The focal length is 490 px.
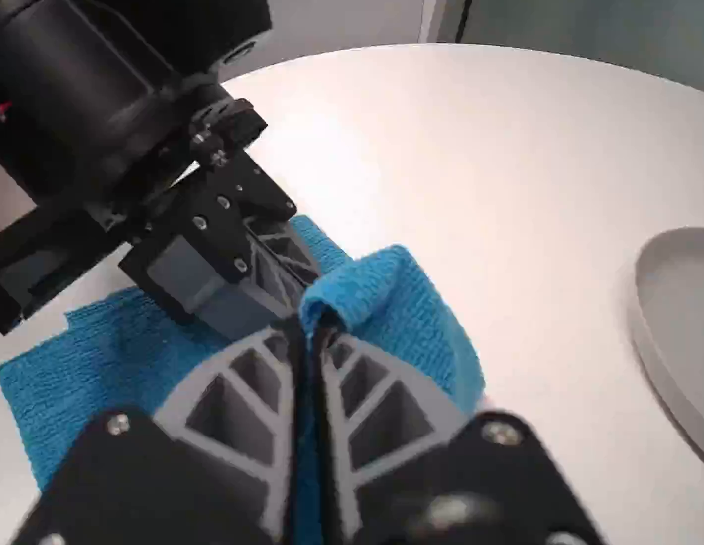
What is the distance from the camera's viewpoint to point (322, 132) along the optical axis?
0.336 metres

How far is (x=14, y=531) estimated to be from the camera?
13.0cm

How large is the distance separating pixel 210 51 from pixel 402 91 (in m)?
0.315

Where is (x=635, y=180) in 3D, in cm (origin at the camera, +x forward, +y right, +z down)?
(35.5, 21.4, -6.5)

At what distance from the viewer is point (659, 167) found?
1.244 ft

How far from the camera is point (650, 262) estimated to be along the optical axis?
255 millimetres

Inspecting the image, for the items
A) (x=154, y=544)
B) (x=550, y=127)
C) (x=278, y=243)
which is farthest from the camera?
(x=550, y=127)

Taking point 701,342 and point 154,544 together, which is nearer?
point 154,544

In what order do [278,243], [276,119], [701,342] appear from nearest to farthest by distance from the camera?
[278,243] → [701,342] → [276,119]

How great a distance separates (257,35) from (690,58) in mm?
923

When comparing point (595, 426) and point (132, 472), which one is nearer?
point (132, 472)

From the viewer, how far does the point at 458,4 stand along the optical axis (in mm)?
1084

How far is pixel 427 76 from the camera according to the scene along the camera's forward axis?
0.451 meters

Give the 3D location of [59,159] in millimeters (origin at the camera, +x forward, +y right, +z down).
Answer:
(131, -87, -32)

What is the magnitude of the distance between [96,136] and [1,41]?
0.134ft

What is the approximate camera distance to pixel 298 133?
13.02 inches

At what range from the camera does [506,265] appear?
259 millimetres

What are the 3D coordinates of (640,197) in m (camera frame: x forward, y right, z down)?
(0.336, 0.206, -0.050)

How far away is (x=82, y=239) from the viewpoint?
0.418 ft

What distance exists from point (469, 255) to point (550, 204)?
0.291 feet

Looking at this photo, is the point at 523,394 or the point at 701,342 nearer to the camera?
the point at 523,394

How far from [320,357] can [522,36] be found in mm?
1135

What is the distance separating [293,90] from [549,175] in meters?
0.210
